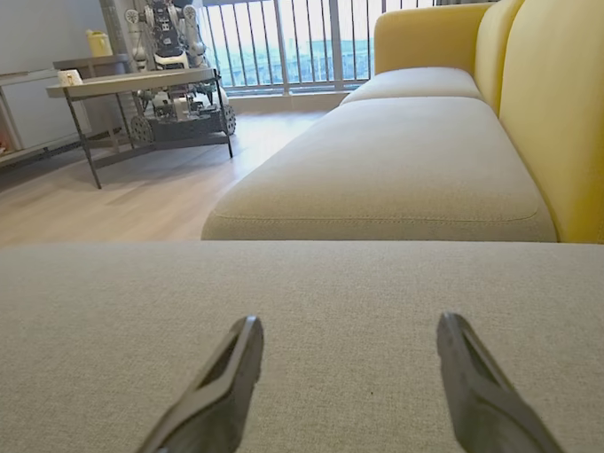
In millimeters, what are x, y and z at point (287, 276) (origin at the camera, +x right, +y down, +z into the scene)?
(-13, 46, 408)

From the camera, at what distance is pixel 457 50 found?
2.623 meters

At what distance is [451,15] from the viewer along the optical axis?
8.497 feet

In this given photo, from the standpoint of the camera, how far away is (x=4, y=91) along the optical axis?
2.436 metres

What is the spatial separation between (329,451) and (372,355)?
0.258ft

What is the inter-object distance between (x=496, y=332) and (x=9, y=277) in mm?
494

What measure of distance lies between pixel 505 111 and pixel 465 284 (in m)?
1.129

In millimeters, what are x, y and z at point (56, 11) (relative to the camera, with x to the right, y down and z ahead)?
(-1600, -1397, 3199)

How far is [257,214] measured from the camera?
71.5cm

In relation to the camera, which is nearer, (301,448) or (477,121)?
(301,448)

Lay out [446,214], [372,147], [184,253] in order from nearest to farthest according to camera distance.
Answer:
1. [184,253]
2. [446,214]
3. [372,147]

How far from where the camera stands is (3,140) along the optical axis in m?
2.509

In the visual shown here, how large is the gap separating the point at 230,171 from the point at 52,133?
113.1cm

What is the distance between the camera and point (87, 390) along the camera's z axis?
0.291 m

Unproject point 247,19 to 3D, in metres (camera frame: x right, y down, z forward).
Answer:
(-0.459, -1.767, 4.105)

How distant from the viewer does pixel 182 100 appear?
10.464 feet

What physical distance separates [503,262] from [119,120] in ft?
11.132

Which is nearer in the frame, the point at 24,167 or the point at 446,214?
the point at 446,214

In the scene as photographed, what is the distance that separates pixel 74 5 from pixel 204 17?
1.121m

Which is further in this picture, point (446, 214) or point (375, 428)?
point (446, 214)

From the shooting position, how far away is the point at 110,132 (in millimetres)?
3211

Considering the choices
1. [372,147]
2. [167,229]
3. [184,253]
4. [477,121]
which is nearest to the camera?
[184,253]

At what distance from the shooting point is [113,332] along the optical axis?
1.148ft
